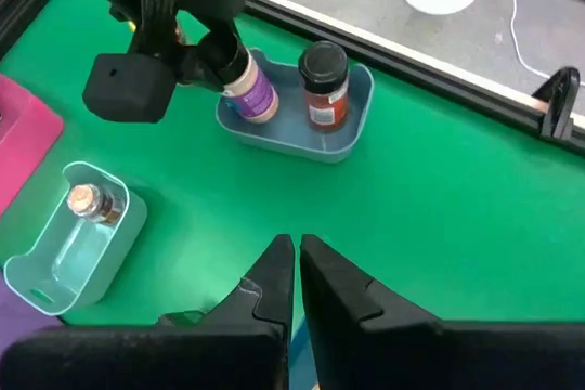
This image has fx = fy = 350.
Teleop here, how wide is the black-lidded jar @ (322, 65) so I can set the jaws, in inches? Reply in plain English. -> 1.6 inches, roughly.
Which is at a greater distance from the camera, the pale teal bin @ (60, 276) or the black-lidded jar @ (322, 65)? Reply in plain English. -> That would be the pale teal bin.
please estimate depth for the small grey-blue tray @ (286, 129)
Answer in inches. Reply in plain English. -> Somewhere near 16.5 inches.
